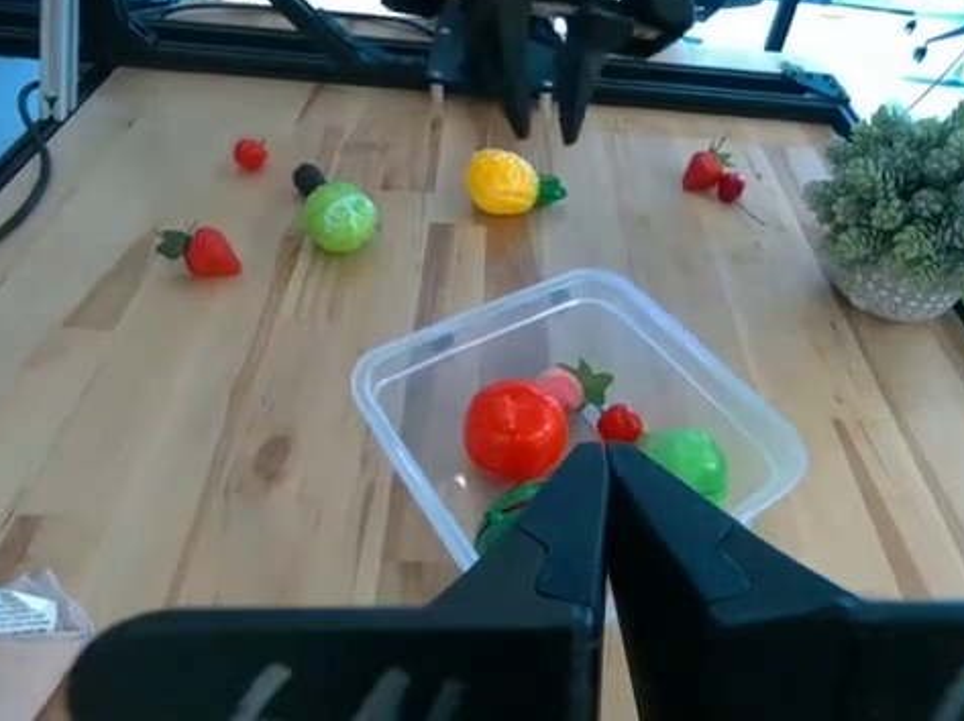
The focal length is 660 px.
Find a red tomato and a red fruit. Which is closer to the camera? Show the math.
Red tomato: at (516, 422), depth ≈ 33.3 cm
Red fruit: at (202, 249), depth ≈ 43.0 cm
Compare the depths: 33.3 < 43.0
Answer: red tomato
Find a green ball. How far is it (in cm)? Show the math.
Pixel: (339, 210)
Edges: (313, 191), (363, 242)
Size in the image = √((363 - 313)² + (242 - 191)²) = 71 px
Real size ≈ 4.9 cm
Distance from the camera = focal length × real size / size in the image = 660 × 4.9 / 71 = 45.5 cm
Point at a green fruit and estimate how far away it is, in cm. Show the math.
Pixel: (683, 449)
Edges: (658, 429), (727, 480)
Size in the image = √((727 - 658)² + (480 - 429)²) = 86 px
Real size ≈ 4.1 cm
Distance from the camera = focal length × real size / size in the image = 660 × 4.1 / 86 = 31.5 cm
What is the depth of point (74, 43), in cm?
57.4
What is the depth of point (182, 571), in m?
0.310
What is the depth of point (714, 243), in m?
0.543
